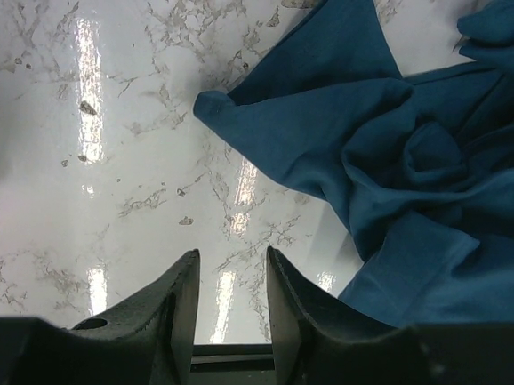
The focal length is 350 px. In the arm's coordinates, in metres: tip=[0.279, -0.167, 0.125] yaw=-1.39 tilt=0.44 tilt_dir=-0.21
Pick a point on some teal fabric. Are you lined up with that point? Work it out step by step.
Teal fabric: pixel (409, 157)
Spot straight below the gripper: (204, 168)
Offset right in the picture ~ 0.130 m
Offset up in the picture ~ 0.013 m
Picture right, in the arm's axes = (cos(yaw), sin(yaw)) = (cos(-1.39), sin(-1.39)) = (0.180, -0.984)
Picture up, in the arm's axes = (-sin(yaw), cos(yaw)) = (0.984, 0.180)
Move = offset right * picture right + offset up * picture up = 0.130 * (0.180, -0.984) + 0.013 * (0.984, 0.180) = (0.036, -0.126) m
New position = tip + move = (0.279, -0.167) + (0.036, -0.126) = (0.315, -0.293) m
Length of the move = sqrt(0.036**2 + (-0.126)**2) = 0.131 m
Lined up (within 0.02 m)? 0.131 >= 0.02, so no
